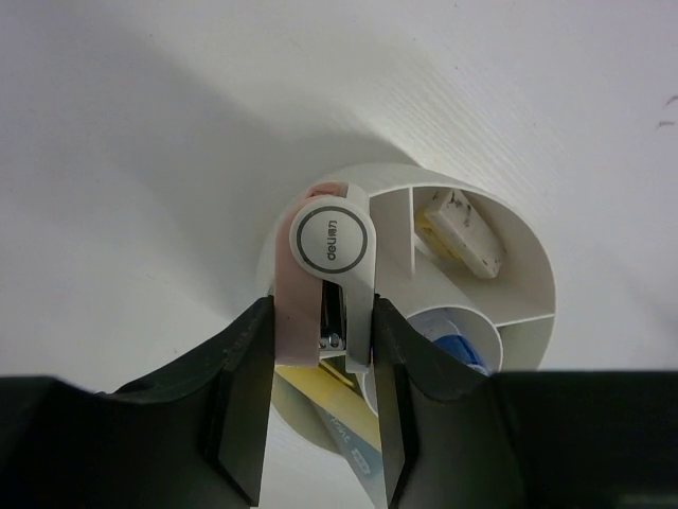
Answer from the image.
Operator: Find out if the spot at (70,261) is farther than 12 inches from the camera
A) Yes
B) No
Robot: B
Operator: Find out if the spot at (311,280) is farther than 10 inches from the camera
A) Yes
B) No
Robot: B
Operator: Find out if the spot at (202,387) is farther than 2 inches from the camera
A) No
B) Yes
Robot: B
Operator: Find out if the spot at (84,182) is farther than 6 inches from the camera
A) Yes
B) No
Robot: A
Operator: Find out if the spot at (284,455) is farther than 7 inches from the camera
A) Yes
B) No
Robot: A
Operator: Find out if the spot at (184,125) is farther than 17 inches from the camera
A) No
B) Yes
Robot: A
